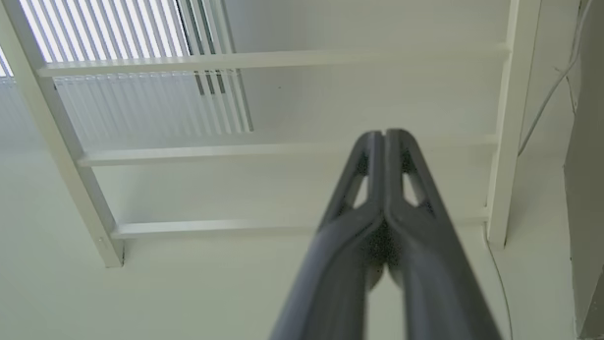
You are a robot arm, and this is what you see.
which of the spot at (33, 336) and the spot at (434, 27) does the camera see from farther away Answer: the spot at (33, 336)
Please report the distance between the lens and the spot at (300, 238). Use centimetres. Answer: around 110.0 cm
Camera distance of the spot at (402, 40) in centimetres? Answer: around 100.0 cm
Please report the distance between the lens and the spot at (30, 134). Use centimetres. Answer: around 128.9 cm
